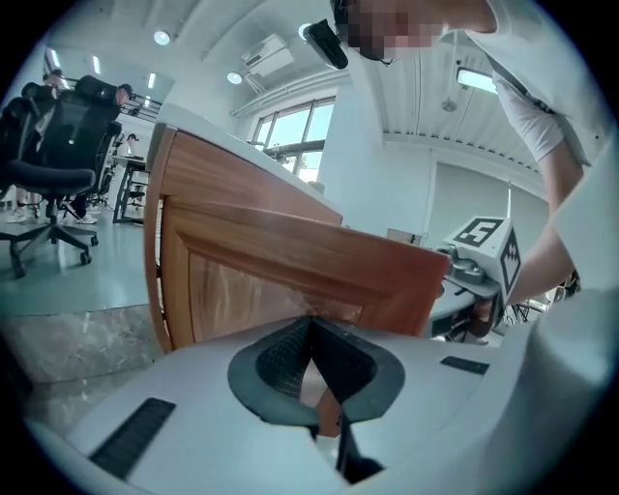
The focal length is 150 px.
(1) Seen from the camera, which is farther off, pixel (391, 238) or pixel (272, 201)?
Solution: I think pixel (391, 238).
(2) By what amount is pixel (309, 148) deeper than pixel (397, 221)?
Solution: Something like 120 cm.
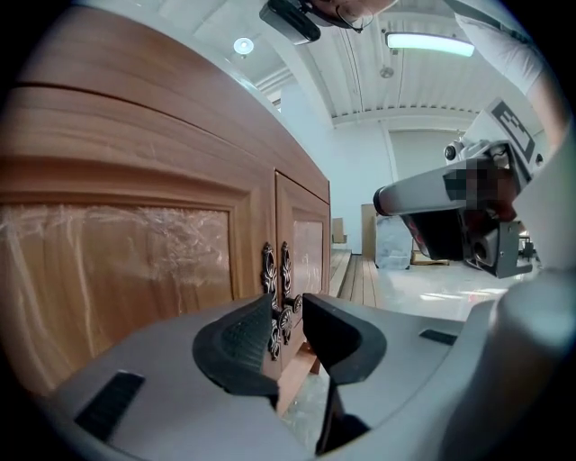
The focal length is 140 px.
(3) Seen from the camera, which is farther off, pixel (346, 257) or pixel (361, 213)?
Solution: I think pixel (361, 213).
